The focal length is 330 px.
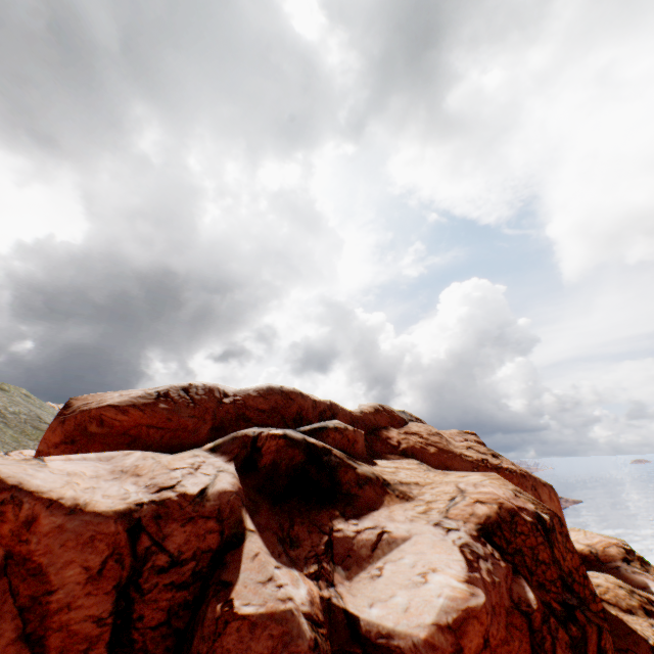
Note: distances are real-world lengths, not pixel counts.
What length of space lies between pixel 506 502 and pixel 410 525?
223 inches

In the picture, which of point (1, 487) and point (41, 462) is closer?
point (1, 487)

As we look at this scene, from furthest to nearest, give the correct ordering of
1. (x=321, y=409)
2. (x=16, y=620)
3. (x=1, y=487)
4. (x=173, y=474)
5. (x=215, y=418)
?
1. (x=321, y=409)
2. (x=215, y=418)
3. (x=173, y=474)
4. (x=1, y=487)
5. (x=16, y=620)

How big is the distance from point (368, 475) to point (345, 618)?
8.69 metres

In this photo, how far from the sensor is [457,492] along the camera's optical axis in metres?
19.5

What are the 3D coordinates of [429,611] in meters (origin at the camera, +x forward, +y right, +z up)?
(11.21, 3.52, -9.76)

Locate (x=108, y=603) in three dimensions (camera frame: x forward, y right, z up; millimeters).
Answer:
(11508, -7678, -9728)

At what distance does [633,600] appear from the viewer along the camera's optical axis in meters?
20.2

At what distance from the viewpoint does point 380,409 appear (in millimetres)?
34719

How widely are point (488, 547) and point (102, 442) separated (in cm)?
2321

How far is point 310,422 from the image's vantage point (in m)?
27.3

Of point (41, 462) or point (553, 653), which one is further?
point (41, 462)

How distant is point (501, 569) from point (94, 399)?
91.1 feet

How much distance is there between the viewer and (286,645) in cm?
1034

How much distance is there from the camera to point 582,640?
13188 millimetres

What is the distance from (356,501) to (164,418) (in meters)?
14.2

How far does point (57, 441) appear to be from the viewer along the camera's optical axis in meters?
22.1

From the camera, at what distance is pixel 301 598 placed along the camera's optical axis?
38.3 feet

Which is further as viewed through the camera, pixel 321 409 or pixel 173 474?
pixel 321 409

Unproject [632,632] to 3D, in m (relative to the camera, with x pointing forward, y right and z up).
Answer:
(17.34, 16.18, -16.18)

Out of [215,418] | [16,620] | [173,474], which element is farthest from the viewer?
[215,418]

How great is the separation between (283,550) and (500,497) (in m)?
12.2

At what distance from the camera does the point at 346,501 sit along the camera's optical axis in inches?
723
